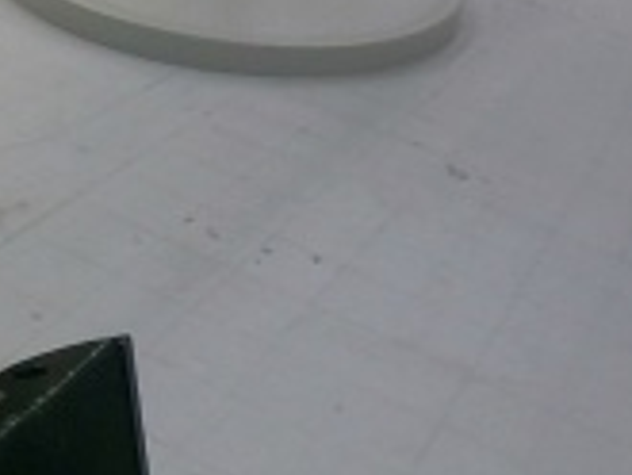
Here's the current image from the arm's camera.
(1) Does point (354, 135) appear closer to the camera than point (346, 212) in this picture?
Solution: No.
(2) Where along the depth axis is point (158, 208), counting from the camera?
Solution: 0.255 m.
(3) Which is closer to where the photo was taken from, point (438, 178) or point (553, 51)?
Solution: Point (438, 178).
